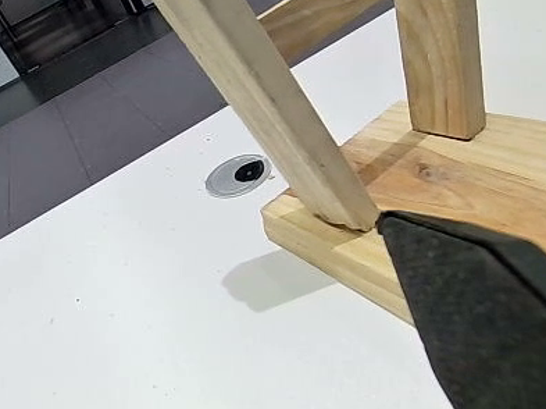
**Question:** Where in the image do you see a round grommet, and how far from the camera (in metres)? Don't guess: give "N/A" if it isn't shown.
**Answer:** (242, 173), 0.419 metres

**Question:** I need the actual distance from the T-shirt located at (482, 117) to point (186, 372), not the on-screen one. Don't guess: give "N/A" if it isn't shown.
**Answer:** N/A

